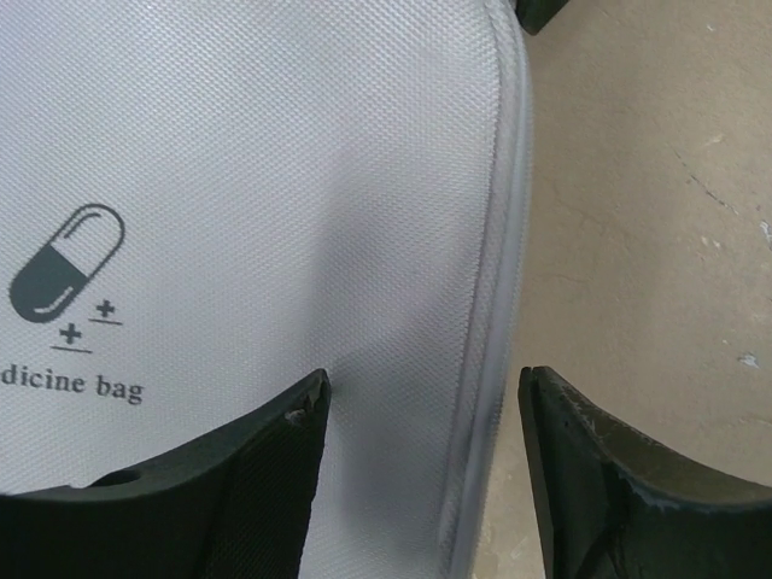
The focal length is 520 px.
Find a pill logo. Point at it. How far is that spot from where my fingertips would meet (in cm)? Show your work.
Where the fingertips would meet: pixel (435, 382), depth ~ 14.8 cm
Pill logo: pixel (72, 256), depth ~ 16.0 cm
Ahead = object depth - fingertip depth = 16.0 - 14.8 = 1.2 cm
Right of the fingertips ~ -11.4 cm
Down from the fingertips ~ -3.7 cm
Total distance = sqrt(ahead**2 + right**2 + down**2) = sqrt(1.2**2 + (-11.4)**2 + (-3.7)**2) = 12.0 cm
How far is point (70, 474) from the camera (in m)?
0.163
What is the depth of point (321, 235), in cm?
15.1
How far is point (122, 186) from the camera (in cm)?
15.6
